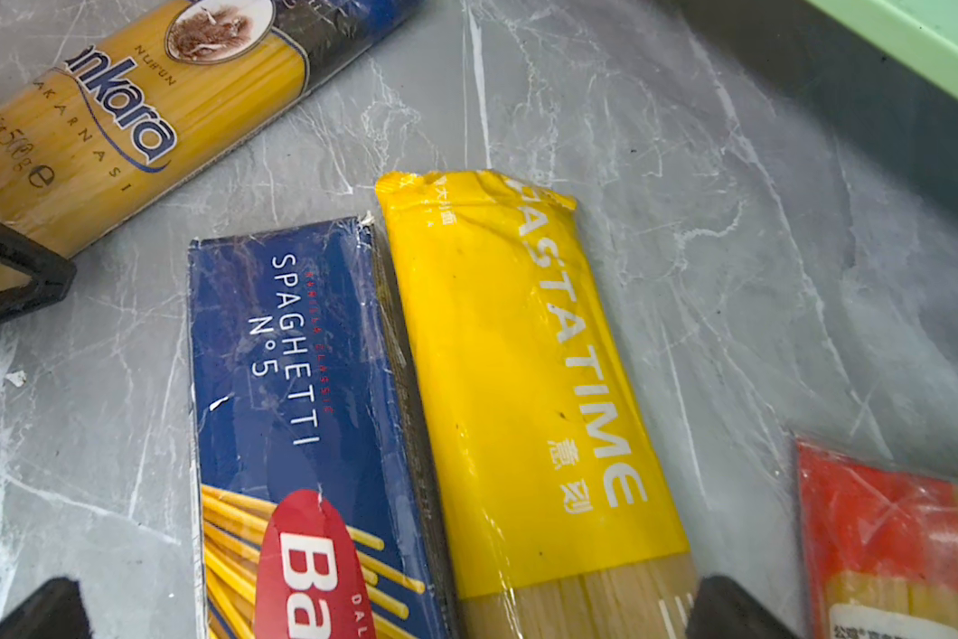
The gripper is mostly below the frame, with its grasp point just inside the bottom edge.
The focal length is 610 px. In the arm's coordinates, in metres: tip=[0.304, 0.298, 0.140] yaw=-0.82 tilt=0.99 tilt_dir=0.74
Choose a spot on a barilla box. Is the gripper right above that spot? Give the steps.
Barilla box: pixel (292, 393)
Spot straight below the gripper: (381, 617)
Error right in the image ≈ -0.030 m
Error up in the image ≈ 0.061 m
Image right, in the arm's axes = (cos(yaw), sin(yaw)) = (cos(-0.82), sin(-0.82)) = (0.682, -0.731)
Image up, in the arm's axes = (-sin(yaw), cos(yaw)) = (0.731, 0.682)
Move = error right · image right + error up · image up = -0.030 · (0.682, -0.731) + 0.061 · (0.731, 0.682) = (0.024, 0.064) m
New position = tip + move = (0.304, 0.298) + (0.024, 0.064) = (0.328, 0.362) m
Distance to move = √(0.024² + 0.064²) = 0.068 m
Lined up (within 0.02 m)? 0.068 ≥ 0.02, so no
